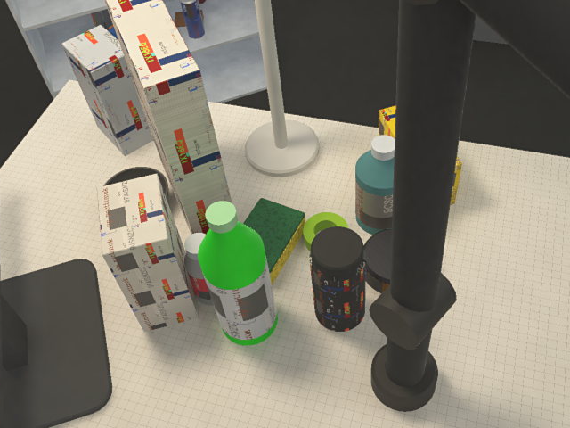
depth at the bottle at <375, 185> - 780 mm.
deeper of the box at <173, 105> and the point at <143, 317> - The point at <143, 317>.
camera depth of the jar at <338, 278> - 677 mm.
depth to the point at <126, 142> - 973 mm.
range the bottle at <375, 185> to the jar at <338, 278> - 154 mm.
